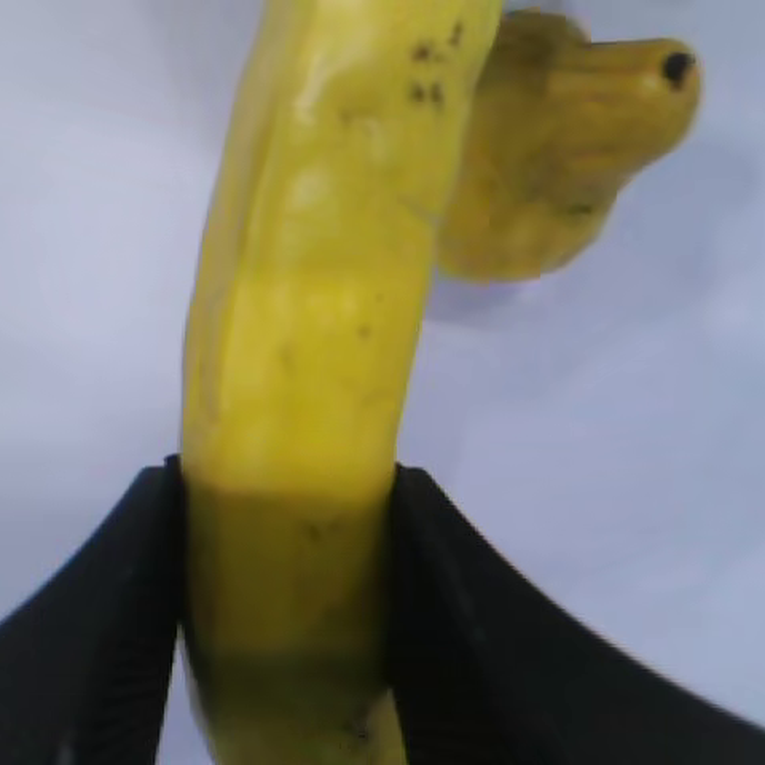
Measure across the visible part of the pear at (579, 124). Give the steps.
True span ≈ 6.3 cm
Edges: (542, 272), (601, 42)
Apparent span = √((601 - 542)² + (272 - 42)²) = 237 px
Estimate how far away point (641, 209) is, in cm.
29.6
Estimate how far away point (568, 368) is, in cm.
30.5
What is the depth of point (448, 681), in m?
0.08
